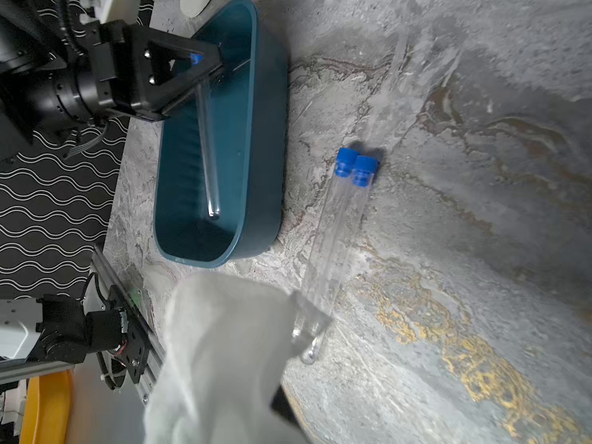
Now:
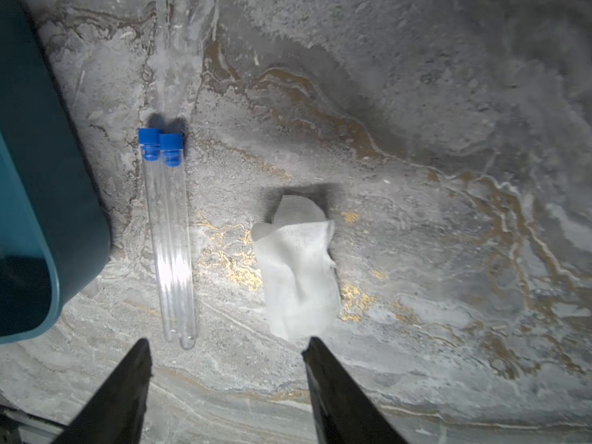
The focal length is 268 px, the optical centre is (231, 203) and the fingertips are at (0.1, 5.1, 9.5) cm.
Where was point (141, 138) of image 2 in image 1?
[339, 156]
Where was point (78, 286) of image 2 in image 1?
[237, 258]
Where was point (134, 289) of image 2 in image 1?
[277, 283]
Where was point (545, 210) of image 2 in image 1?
out of view
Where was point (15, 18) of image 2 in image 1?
[282, 62]
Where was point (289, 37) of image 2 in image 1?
[544, 88]
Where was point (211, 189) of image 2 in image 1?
[389, 219]
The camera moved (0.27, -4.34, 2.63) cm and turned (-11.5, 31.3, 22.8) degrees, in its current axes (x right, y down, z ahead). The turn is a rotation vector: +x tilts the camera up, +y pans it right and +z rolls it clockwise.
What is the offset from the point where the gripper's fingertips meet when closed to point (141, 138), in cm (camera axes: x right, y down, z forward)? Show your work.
In image 1: (339, 156)
Lens distortion: small
Corrected for the turn = (339, 156) rotated by (11.5, -31.3, -22.8) degrees = (154, 91)
Disparity in y = 91 − 138 = -47 px
Pixels from centre = 91 − 203 = -112 px
Depth = (focal length × move down − pixels from centre × move ahead) / disparity = (268 × (-4.34) − (-112) × 2.63) / (-47) = (-1163.12 − (-294.56)) / (-47) = -868.56 / (-47) = 18.5 cm
Right of the camera ≈ -6.2 cm
Down from the camera ≈ -4.1 cm
Offset = (right, down, depth) − fingertips = (-6.2, -4.1, 18.5) − (0.1, 5.1, 9.5) = (-6.3, -9.2, 9.0) cm
Between the fingers? no
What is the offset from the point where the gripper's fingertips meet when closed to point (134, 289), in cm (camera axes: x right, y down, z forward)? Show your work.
In image 1: (277, 283)
Lens distortion: small
Corrected for the turn = (277, 283) rotated by (11.5, -31.3, -22.8) degrees = (147, 235)
Disparity in y = 235 − 289 = -54 px
Pixels from centre = 235 − 203 = 32 px
Depth = (focal length × move down − pixels from centre × move ahead) / disparity = (268 × (-4.34) − 32 × 2.63) / (-54) = (-1163.12 − 84.16) / (-54) = -1247.28 / (-54) = 23.1 cm
Right of the camera ≈ -8.3 cm
Down from the camera ≈ 6.9 cm
Offset = (right, down, depth) − fingertips = (-8.3, 6.9, 23.1) − (0.1, 5.1, 9.5) = (-8.4, 1.8, 13.6) cm
Between the fingers? no
